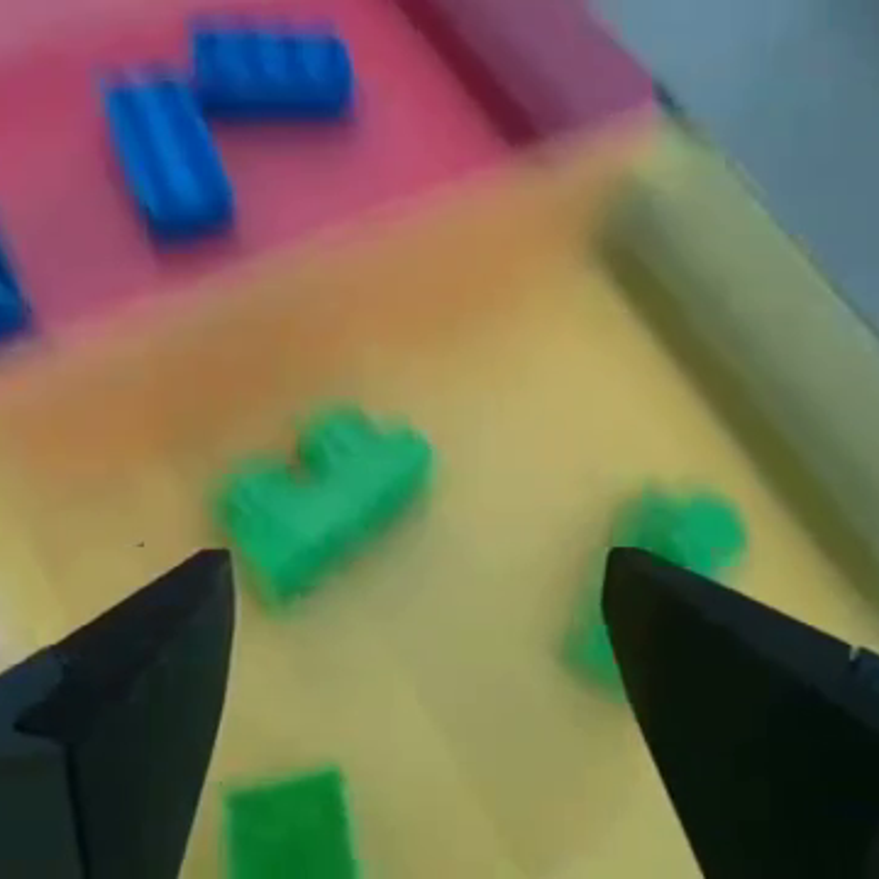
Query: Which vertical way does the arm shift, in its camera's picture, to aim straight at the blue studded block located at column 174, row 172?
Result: Go up.
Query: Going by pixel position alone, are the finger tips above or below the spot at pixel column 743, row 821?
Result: The finger tips appear above the spot at pixel column 743, row 821 in the picture.
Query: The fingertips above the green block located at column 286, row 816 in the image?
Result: Yes.
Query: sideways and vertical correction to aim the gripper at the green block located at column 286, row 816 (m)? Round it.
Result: I'd say 0.02 meters to the left and 0.09 meters down.
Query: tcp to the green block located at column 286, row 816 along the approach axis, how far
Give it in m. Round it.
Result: 0.05 meters ahead.
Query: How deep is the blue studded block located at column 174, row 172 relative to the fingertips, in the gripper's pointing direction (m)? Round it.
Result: The blue studded block located at column 174, row 172 is 0.19 meters ahead.
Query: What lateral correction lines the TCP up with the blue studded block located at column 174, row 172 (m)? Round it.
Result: Estimate: 0.07 meters to the left.
